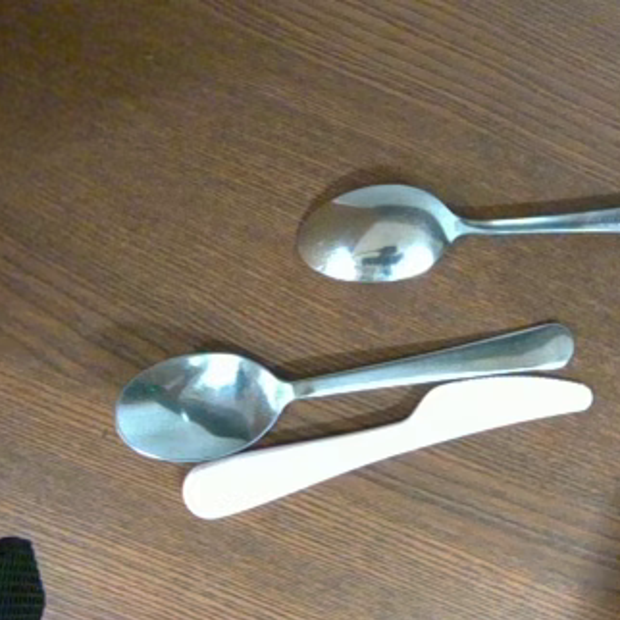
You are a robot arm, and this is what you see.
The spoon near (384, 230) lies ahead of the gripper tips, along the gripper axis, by seven inches.
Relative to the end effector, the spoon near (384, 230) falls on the right.
